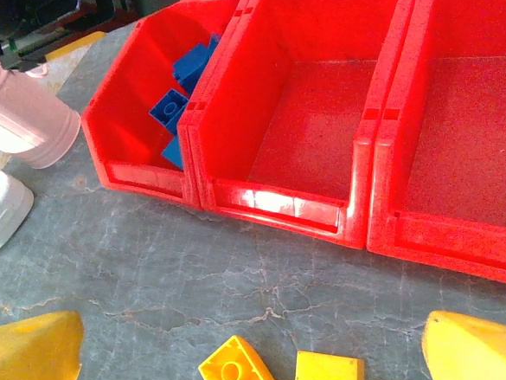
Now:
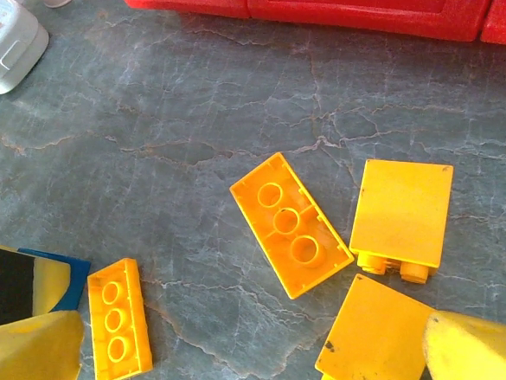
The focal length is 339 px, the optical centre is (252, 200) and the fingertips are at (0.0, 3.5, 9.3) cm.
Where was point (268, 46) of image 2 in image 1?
[222, 223]
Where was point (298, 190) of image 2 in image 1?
[252, 371]
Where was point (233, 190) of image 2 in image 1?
[202, 369]
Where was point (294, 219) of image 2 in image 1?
out of view
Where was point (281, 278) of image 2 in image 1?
out of view
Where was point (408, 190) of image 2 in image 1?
[329, 379]
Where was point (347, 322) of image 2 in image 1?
out of view
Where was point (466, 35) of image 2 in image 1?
[357, 247]
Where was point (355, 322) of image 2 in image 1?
out of view
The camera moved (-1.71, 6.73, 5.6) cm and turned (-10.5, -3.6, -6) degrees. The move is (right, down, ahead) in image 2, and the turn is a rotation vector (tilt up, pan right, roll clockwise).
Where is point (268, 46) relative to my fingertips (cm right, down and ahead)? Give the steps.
In image 1: (222, 223)
Lens distortion: small
Without the rotation = (222, 223) rotated by (10.5, 3.6, 6) degrees = (244, 159)
Parallax in y = 159 - 46 = 113 px
Pixels from centre = 159 - 200 = -41 px
Depth = (focal length * move down - pixels from centre * move ahead) / parallax = (339 * 6.73 - (-41) * 5.6) / 113 = (2281.47 - (-229.6)) / 113 = 2511.07 / 113 = 22.2 cm
Right of the camera = (x - centre x) * depth / focal length = (268 - 252) * 22.2 / 339 = 1.0 cm
Down from the camera = (y - centre y) * depth / focal length = (46 - 200) * 22.2 / 339 = -10.1 cm
Offset = (right, down, depth) - fingertips = (1.0, -10.1, 22.2) - (0.0, 3.5, 9.3) = (1.0, -13.6, 12.9) cm
Between the fingers? no
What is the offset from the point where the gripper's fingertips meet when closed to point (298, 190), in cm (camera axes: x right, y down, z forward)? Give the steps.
In image 1: (252, 371)
Lens distortion: small
Without the rotation = (252, 371) rotated by (10.5, 3.6, 6) degrees = (259, 299)
Parallax in y = 299 - 190 = 109 px
Pixels from centre = 299 - 200 = 99 px
Depth = (focal length * move down - pixels from centre * move ahead) / parallax = (339 * 6.73 - 99 * 5.6) / 109 = (2281.47 - 554.4) / 109 = 1727.07 / 109 = 15.8 cm
Right of the camera = (x - centre x) * depth / focal length = (298 - 252) * 15.8 / 339 = 2.1 cm
Down from the camera = (y - centre y) * depth / focal length = (190 - 200) * 15.8 / 339 = -0.5 cm
Offset = (right, down, depth) - fingertips = (2.1, -0.5, 15.8) - (0.0, 3.5, 9.3) = (2.1, -4.0, 6.5) cm
Between the fingers? no
